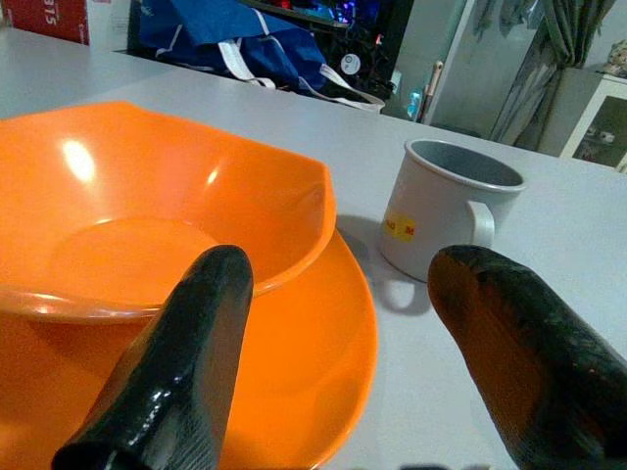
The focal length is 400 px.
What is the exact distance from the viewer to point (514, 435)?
70 millimetres

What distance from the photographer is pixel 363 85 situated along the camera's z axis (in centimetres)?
93.3

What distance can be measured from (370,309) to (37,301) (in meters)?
0.144

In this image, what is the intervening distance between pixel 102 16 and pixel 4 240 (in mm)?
693

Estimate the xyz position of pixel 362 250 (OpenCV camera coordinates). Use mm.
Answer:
(36, 13, 283)

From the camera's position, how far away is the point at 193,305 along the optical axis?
0.232 ft

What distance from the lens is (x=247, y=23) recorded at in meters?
0.754

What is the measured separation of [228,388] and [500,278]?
0.057 m

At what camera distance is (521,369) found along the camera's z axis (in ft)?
0.218

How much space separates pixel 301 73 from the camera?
812 mm

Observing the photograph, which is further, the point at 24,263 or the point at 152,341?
the point at 24,263

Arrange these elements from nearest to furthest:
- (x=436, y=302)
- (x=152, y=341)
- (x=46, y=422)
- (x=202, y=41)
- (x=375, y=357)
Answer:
(x=152, y=341) → (x=436, y=302) → (x=46, y=422) → (x=375, y=357) → (x=202, y=41)

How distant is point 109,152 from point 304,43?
675mm

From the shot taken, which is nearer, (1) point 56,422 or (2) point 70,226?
(1) point 56,422

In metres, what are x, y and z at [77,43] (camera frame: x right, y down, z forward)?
(-0.412, -0.331, 0.691)

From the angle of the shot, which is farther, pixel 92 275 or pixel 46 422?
pixel 92 275

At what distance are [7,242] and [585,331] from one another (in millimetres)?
224

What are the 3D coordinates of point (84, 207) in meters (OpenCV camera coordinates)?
(-0.129, -0.014, 0.223)

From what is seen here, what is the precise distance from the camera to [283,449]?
133 mm

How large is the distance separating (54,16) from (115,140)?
630 mm

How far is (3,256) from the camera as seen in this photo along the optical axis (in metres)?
0.180

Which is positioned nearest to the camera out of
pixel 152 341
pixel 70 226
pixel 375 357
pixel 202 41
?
pixel 152 341

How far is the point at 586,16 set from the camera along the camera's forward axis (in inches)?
60.45
